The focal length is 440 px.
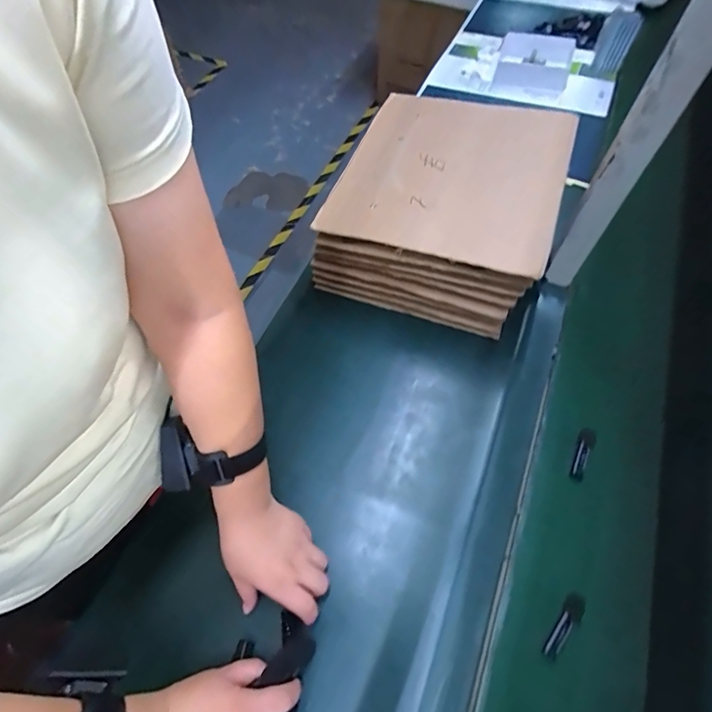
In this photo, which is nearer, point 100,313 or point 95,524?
point 100,313

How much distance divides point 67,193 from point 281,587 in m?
0.382

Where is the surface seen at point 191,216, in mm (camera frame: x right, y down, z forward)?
(-115, -97, 309)

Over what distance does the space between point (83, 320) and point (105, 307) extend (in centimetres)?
1.5

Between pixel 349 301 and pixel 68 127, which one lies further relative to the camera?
pixel 349 301

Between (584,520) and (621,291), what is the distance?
0.331m

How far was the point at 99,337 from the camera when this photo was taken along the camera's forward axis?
9.99 inches

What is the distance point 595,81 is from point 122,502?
3.914ft

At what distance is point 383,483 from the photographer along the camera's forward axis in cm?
55.4

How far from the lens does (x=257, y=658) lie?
0.442 metres

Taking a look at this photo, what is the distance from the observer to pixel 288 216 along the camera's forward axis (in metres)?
1.858

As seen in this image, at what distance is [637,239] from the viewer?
0.603 m

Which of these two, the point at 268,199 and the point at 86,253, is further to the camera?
the point at 268,199

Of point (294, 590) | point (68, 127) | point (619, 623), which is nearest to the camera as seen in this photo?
point (68, 127)

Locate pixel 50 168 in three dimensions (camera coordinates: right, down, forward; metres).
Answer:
(-0.137, -0.084, 0.198)

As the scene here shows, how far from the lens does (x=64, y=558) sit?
38.6 centimetres

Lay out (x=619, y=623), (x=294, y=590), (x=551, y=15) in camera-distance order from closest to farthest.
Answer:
(x=294, y=590), (x=619, y=623), (x=551, y=15)

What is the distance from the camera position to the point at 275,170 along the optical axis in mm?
2038

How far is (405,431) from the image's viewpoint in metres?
0.584

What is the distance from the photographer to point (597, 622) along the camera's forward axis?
1.968 feet

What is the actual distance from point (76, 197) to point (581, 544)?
0.701 meters

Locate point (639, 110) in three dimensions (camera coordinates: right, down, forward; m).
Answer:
(0.305, -0.264, 0.475)

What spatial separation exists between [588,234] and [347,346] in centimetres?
36.7
